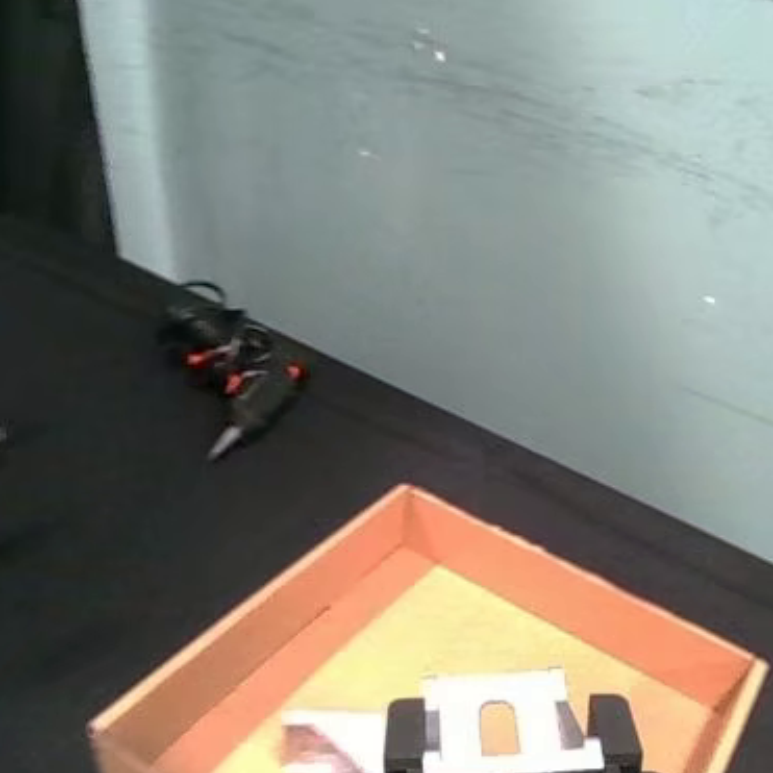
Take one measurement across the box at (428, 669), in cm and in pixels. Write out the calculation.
Actual span ≈ 24.8 cm
Endpoints: (97, 766), (652, 605)
Span in pixels = √((652 - 97)² + (766 - 605)²) = 578 px
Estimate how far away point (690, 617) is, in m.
0.45
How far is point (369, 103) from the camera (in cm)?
84.9
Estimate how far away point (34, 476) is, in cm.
46.7
